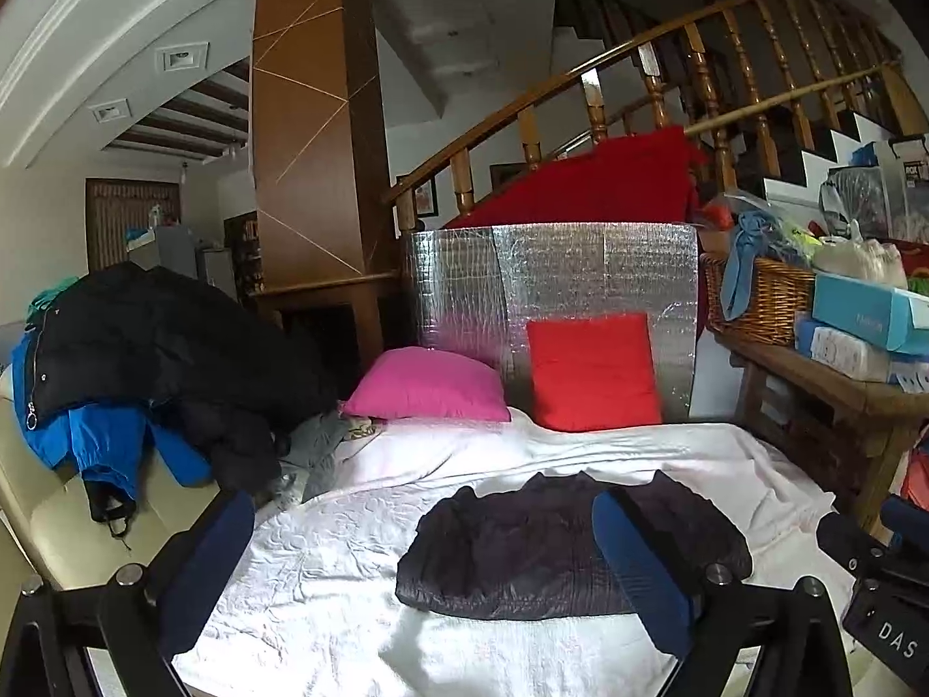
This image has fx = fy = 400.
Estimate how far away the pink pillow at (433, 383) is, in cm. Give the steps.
Real size ≈ 35.8 cm
Edges: (361, 381), (501, 385)
Size in the image = √((501 − 361)² + (385 − 381)²) = 140 px
Depth = focal length × real size ÷ size in the image = 400 × 35.8 ÷ 140 = 102.3 cm
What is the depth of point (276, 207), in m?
1.16
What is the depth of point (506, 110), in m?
1.14
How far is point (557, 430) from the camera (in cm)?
106.2
